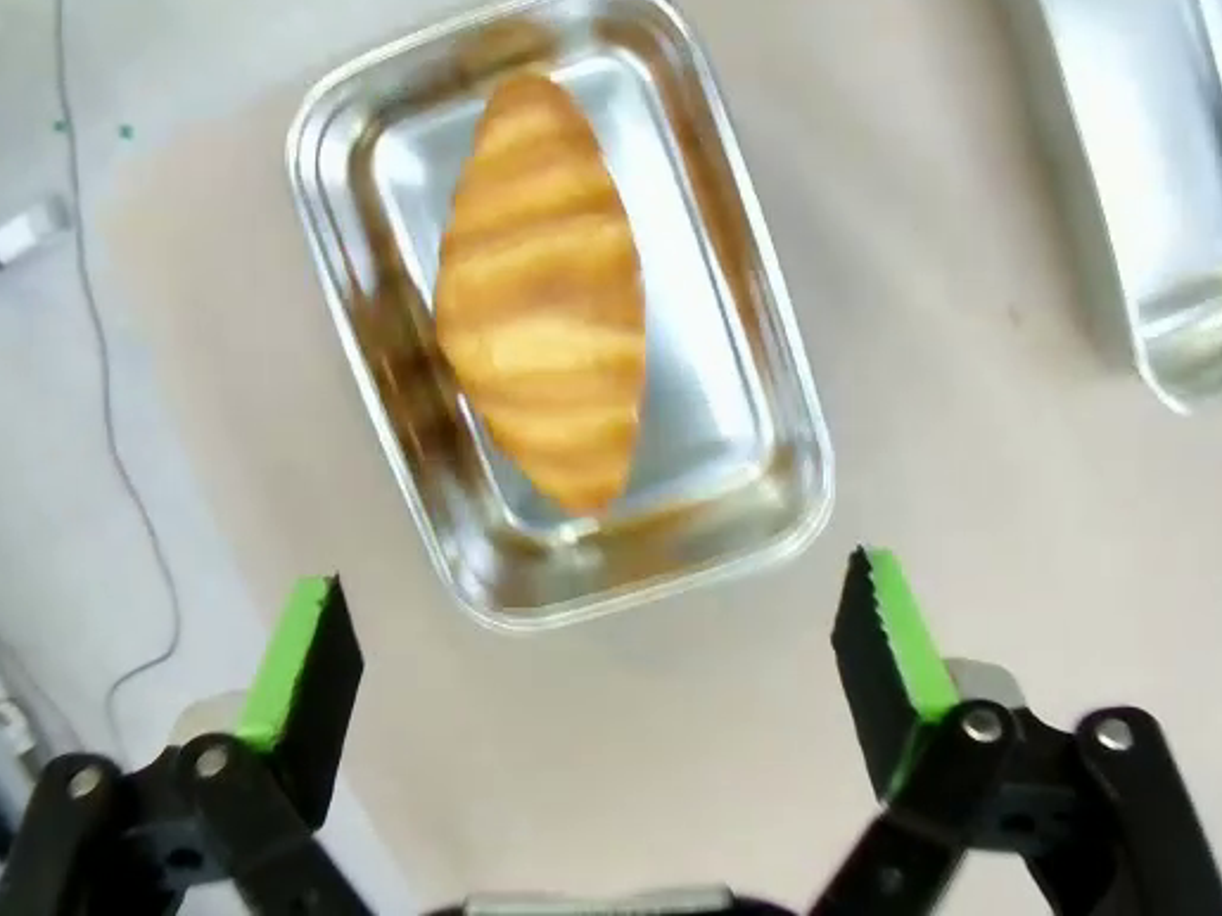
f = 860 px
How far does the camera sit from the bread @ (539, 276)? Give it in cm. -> around 25.1cm
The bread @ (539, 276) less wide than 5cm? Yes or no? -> no
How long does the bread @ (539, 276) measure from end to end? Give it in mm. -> around 132mm
